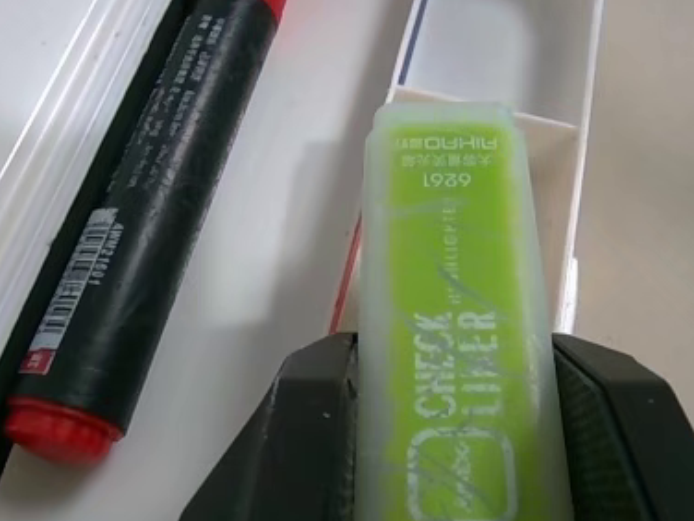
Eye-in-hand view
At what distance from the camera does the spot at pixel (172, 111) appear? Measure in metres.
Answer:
Maybe 0.127 metres.
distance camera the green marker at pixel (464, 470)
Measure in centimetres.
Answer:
Roughly 7.8 centimetres.
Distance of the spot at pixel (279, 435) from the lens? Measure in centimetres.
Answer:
I'd estimate 7.0 centimetres.
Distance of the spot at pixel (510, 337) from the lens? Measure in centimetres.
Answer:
Roughly 8.8 centimetres.
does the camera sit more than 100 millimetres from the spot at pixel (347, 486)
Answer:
no
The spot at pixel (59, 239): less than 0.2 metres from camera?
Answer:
yes
